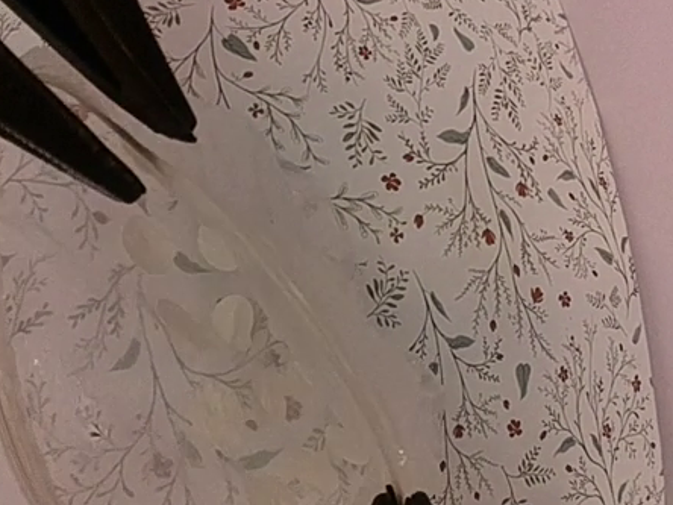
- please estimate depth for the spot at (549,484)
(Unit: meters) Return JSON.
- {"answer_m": 0.409}
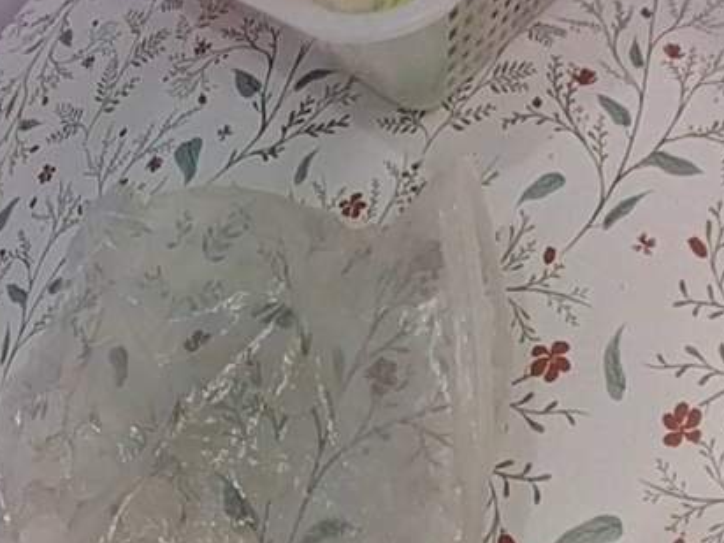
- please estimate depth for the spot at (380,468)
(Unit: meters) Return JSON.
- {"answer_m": 0.244}
